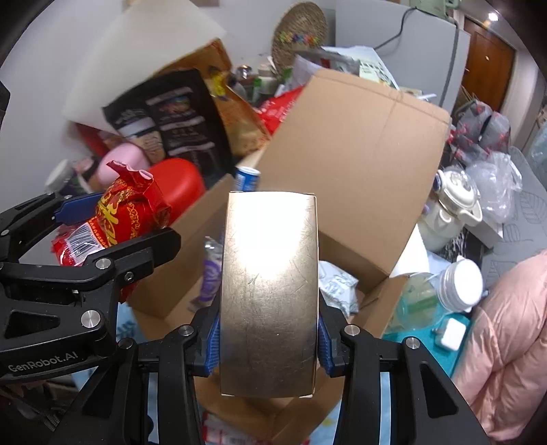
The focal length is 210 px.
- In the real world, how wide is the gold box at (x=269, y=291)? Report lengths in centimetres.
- About 4.3 centimetres
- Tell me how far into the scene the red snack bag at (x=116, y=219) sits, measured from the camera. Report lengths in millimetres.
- About 87 millimetres
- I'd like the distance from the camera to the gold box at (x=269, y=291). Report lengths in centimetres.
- About 8.9 centimetres
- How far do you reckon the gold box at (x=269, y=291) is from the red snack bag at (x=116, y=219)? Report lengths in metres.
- About 0.085 metres
